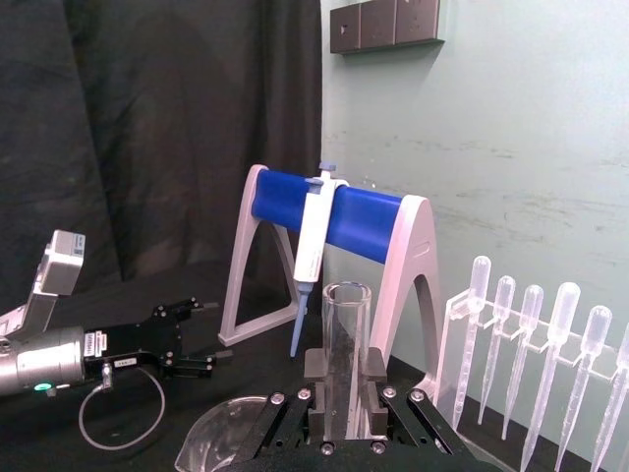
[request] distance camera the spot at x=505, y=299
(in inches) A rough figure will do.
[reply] 13
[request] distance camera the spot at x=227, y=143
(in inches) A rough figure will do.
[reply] 35
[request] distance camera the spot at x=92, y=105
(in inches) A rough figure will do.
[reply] 27
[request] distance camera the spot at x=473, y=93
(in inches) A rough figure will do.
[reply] 28
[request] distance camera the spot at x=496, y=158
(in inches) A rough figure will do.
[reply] 27
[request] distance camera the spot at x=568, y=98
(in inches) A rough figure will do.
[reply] 23
